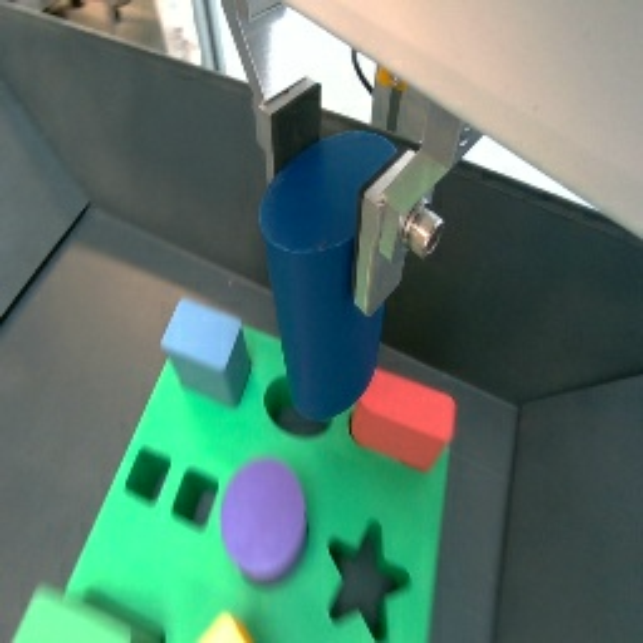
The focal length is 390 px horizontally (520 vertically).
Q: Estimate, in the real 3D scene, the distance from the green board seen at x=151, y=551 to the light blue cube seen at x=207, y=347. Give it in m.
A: 0.111
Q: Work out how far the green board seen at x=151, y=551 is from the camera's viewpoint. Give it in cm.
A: 26.6
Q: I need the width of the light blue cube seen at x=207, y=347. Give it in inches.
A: 2.6
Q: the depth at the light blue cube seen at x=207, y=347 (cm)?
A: 27.2
